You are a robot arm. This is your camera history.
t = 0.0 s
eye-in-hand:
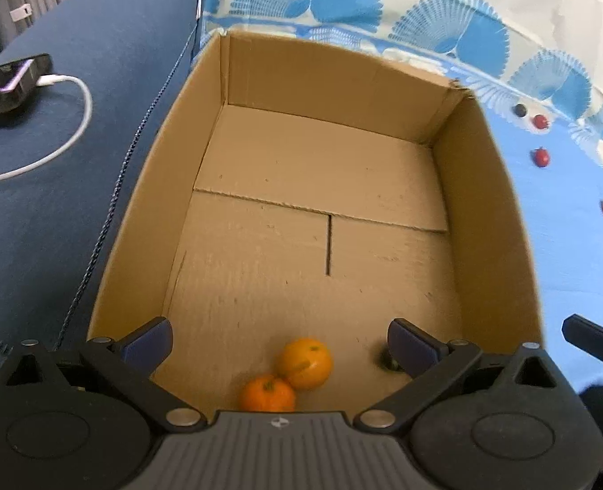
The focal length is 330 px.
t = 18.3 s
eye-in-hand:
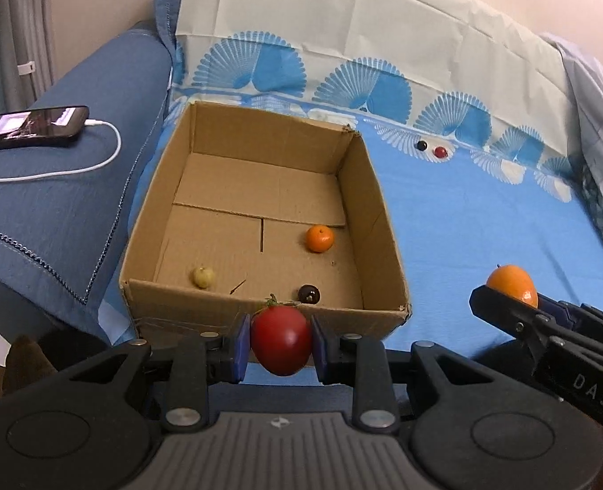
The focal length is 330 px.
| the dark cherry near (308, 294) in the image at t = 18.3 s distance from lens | 396 mm |
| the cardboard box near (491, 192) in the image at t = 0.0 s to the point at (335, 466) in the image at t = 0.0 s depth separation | 220 mm |
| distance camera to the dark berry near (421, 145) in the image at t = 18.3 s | 788 mm |
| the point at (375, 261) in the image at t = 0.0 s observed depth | 306 mm |
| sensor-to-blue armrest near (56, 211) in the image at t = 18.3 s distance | 275 mm |
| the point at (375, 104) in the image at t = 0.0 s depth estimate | 347 mm |
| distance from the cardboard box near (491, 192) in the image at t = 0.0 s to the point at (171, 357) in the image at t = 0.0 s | 310 mm |
